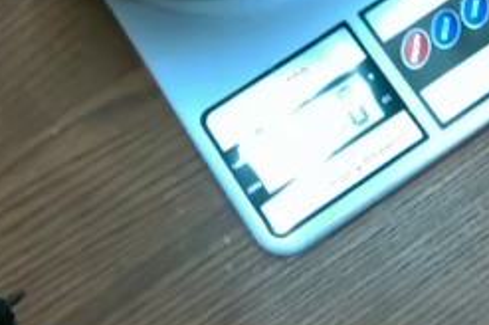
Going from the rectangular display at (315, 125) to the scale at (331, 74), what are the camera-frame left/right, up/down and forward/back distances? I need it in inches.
Right: 0.2 inches, up: 0.8 inches, forward: 0.2 inches
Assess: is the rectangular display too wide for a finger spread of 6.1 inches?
No
